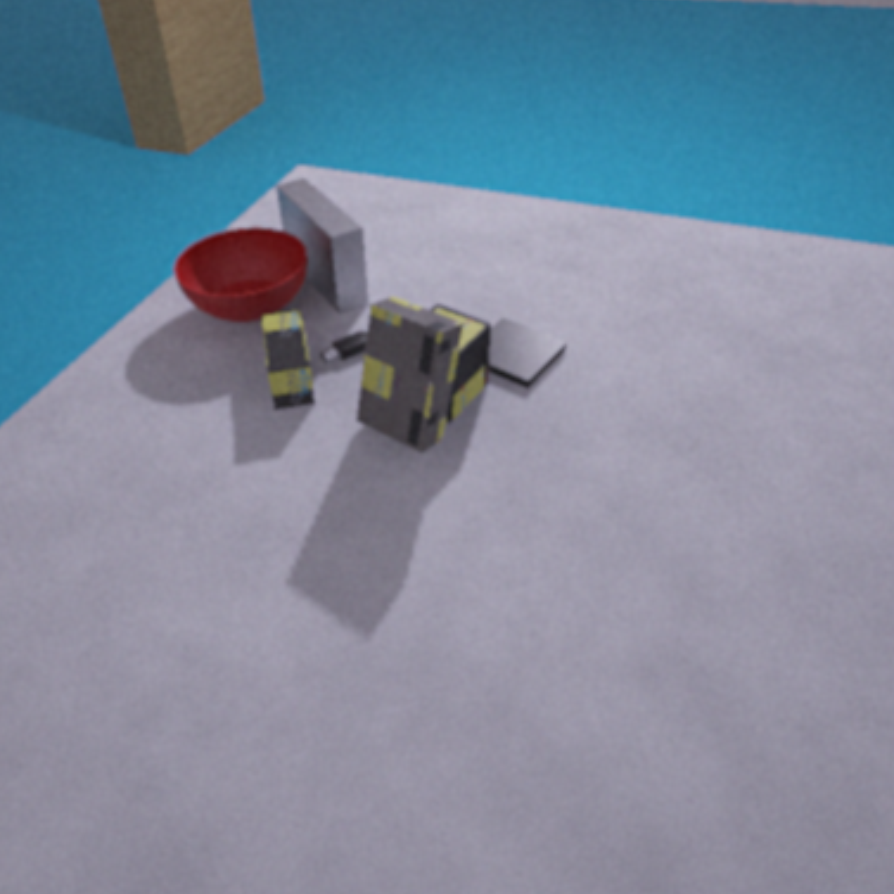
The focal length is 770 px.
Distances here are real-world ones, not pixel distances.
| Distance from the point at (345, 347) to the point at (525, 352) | 5 inches |
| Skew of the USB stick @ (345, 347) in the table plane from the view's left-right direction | 37° |
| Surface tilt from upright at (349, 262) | 0° |
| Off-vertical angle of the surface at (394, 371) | 16° |
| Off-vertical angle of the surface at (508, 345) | 90° |
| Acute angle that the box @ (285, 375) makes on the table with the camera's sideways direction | 76° |
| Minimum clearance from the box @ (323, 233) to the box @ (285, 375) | 2 inches |
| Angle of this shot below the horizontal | 45° |
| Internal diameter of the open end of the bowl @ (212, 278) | 4 inches |
